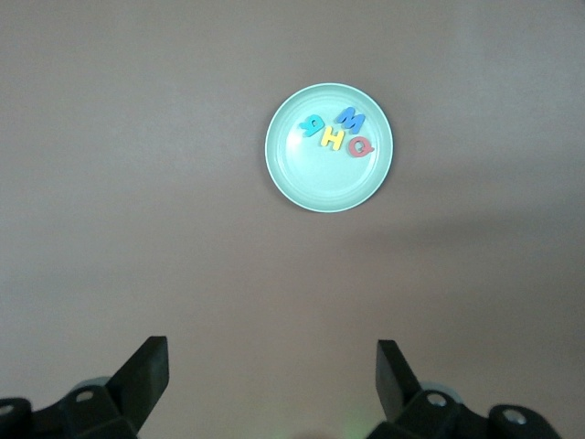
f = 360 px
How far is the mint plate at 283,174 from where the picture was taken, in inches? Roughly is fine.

About 23 in.

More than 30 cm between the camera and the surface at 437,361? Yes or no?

Yes.

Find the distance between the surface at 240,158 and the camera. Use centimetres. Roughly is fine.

About 59 cm.

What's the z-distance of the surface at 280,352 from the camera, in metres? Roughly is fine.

About 0.66 m.

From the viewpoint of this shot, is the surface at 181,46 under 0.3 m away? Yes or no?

No.

